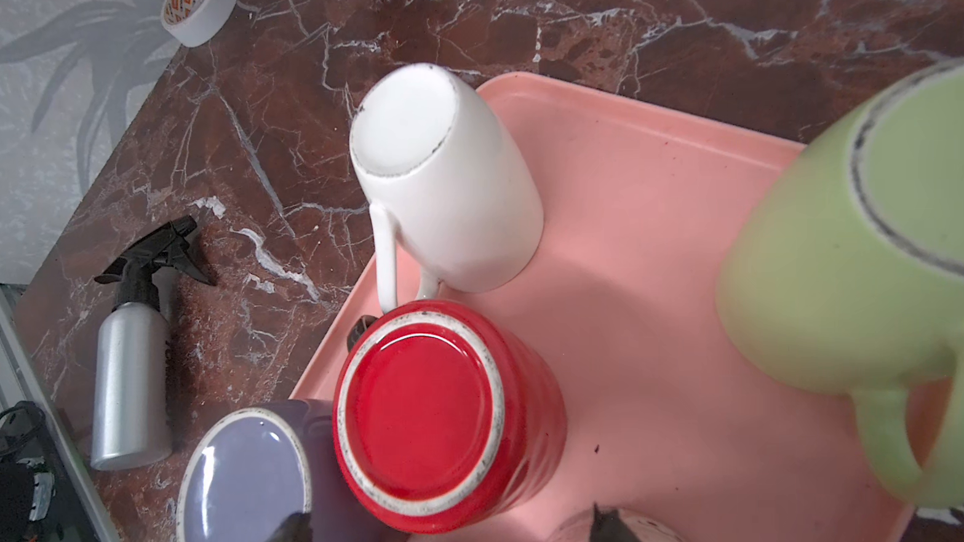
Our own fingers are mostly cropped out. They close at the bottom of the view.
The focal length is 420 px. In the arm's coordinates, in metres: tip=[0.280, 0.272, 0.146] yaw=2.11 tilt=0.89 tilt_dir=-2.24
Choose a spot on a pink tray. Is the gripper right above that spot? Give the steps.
Pink tray: pixel (697, 444)
Where the gripper would land: (519, 501)
Error right in the image ≈ 0.068 m
Error up in the image ≈ 0.019 m
Image right, in the arm's axes = (cos(yaw), sin(yaw)) = (cos(2.11), sin(2.11)) = (-0.513, 0.858)
Image up, in the arm's axes = (-sin(yaw), cos(yaw)) = (-0.858, -0.513)
Move = error right × image right + error up × image up = 0.068 × (-0.513, 0.858) + 0.019 × (-0.858, -0.513) = (-0.051, 0.049) m
Target = tip + move = (0.280, 0.272) + (-0.051, 0.049) = (0.229, 0.321) m
Length of the move = √((-0.051)² + 0.049²) = 0.071 m
Lined up (within 0.02 m)? 0.071 ≥ 0.02, so no
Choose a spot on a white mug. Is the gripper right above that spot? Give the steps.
White mug: pixel (443, 175)
Where the gripper would land: (519, 501)
Error right in the image ≈ -0.015 m
Error up in the image ≈ 0.116 m
Image right, in the arm's axes = (cos(yaw), sin(yaw)) = (cos(2.11), sin(2.11)) = (-0.513, 0.858)
Image up, in the arm's axes = (-sin(yaw), cos(yaw)) = (-0.858, -0.513)
Move = error right × image right + error up × image up = -0.015 × (-0.513, 0.858) + 0.116 × (-0.858, -0.513) = (-0.092, -0.072) m
Target = tip + move = (0.280, 0.272) + (-0.092, -0.072) = (0.188, 0.200) m
Length of the move = √((-0.092)² + (-0.072)²) = 0.117 m
Lined up (within 0.02 m)? 0.117 ≥ 0.02, so no
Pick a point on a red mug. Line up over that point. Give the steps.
Red mug: pixel (451, 426)
Where the gripper would land: (519, 501)
Error right in the image ≈ -0.018 m
Error up in the image ≈ 0.025 m
Image right, in the arm's axes = (cos(yaw), sin(yaw)) = (cos(2.11), sin(2.11)) = (-0.513, 0.858)
Image up, in the arm's axes = (-sin(yaw), cos(yaw)) = (-0.858, -0.513)
Move = error right × image right + error up × image up = -0.018 × (-0.513, 0.858) + 0.025 × (-0.858, -0.513) = (-0.012, -0.028) m
Target = tip + move = (0.280, 0.272) + (-0.012, -0.028) = (0.268, 0.244) m
Length of the move = √((-0.012)² + (-0.028)²) = 0.030 m
Lined up before moving (within 0.02 m)? 0.030 ≥ 0.02, so no
